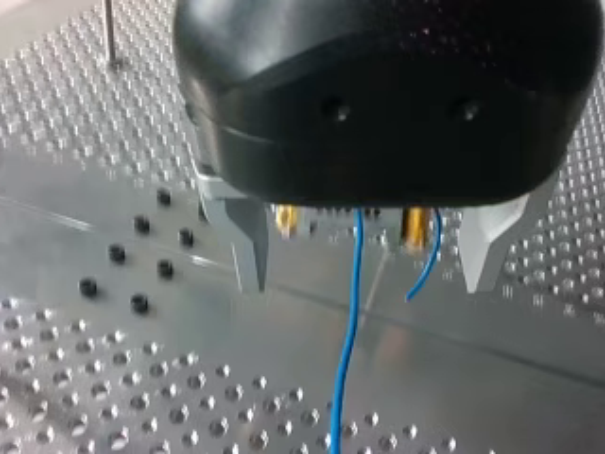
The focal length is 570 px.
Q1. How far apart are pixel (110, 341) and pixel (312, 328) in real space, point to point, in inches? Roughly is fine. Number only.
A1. 4

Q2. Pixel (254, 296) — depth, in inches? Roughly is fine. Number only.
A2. 13

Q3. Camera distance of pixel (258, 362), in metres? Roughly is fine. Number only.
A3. 0.30

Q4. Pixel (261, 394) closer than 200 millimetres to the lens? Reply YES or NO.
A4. NO

